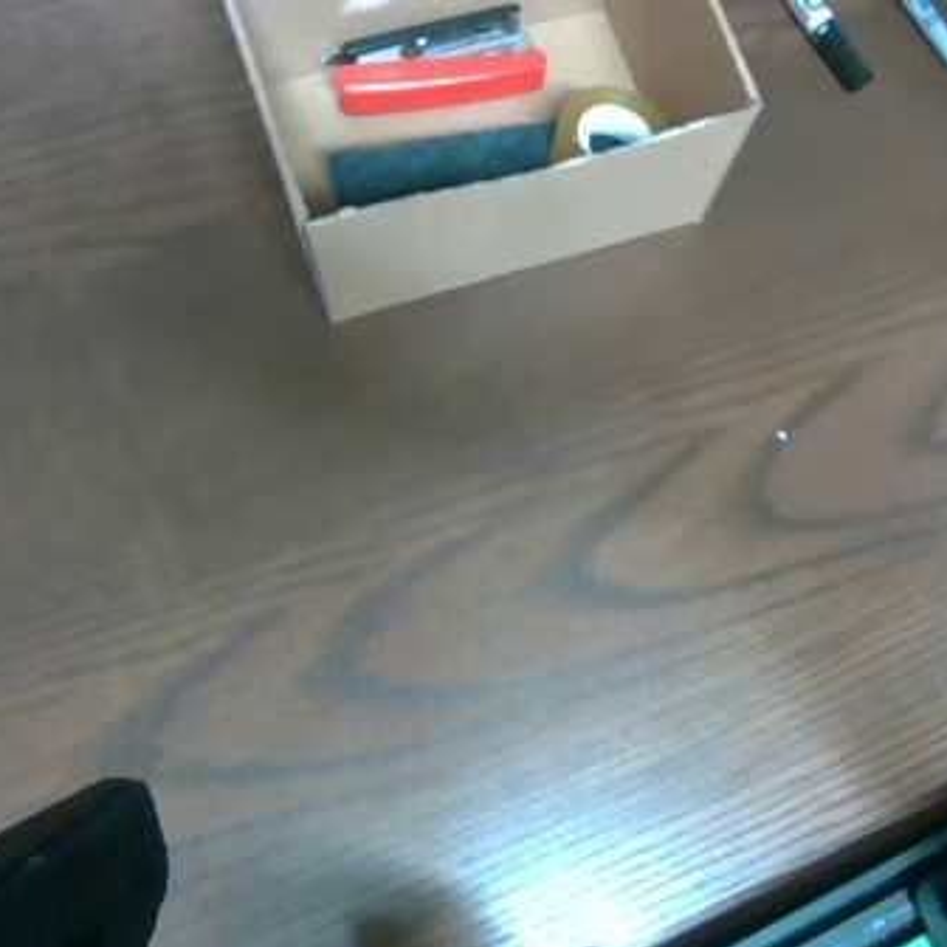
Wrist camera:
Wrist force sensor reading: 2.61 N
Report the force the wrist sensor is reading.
The wrist force sensor reads 2.61 N.
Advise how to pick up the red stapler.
Grip it across its narrow sides and lift it straight up, clear of the box walls.
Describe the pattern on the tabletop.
Dark, curving wood grain
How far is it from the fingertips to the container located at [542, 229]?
Approx. 350 mm.
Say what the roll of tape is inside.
An open cardboard box
